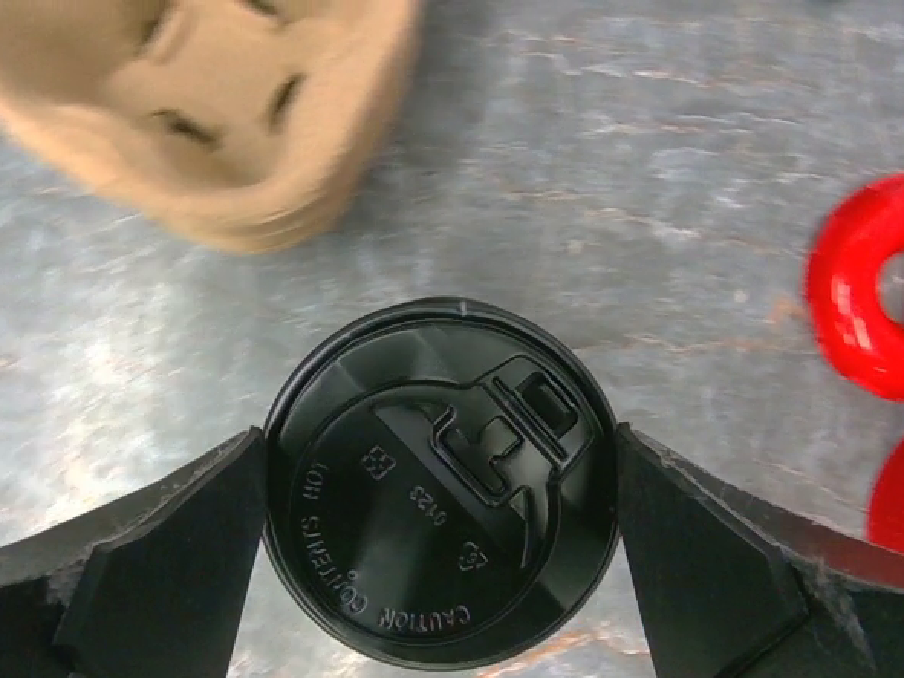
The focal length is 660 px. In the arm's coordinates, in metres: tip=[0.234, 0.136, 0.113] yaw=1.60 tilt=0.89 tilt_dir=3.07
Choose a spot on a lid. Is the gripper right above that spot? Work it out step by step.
Lid: at (442, 424)
Where the gripper would land: (439, 443)
Gap right in the image ~ 0.000 m
Gap up in the image ~ 0.004 m
Image right, in the arm's axes = (cos(yaw), sin(yaw)) = (cos(1.60), sin(1.60)) = (-0.029, 1.000)
Image up, in the arm's axes = (-sin(yaw), cos(yaw)) = (-1.000, -0.029)
Move = gap right * image right + gap up * image up = 0.000 * (-0.029, 1.000) + 0.004 * (-1.000, -0.029) = (-0.004, 0.000) m
New position = tip + move = (0.234, 0.136) + (-0.004, 0.000) = (0.230, 0.136) m
Distance to move = sqrt((-0.004)**2 + 0.000**2) = 0.004 m
Lined up (within 0.02 m)? 0.004 < 0.02, so yes
